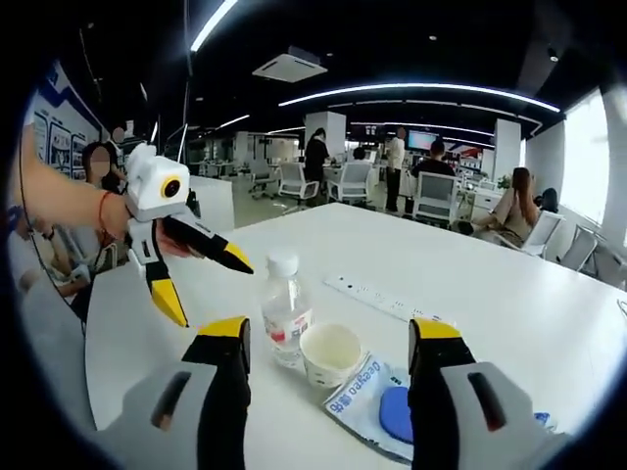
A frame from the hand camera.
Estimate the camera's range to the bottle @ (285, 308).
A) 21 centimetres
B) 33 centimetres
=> A) 21 centimetres
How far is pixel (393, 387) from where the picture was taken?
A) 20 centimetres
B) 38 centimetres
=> A) 20 centimetres
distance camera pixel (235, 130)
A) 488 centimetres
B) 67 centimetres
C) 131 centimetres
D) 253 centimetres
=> A) 488 centimetres
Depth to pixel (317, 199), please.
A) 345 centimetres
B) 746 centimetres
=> A) 345 centimetres
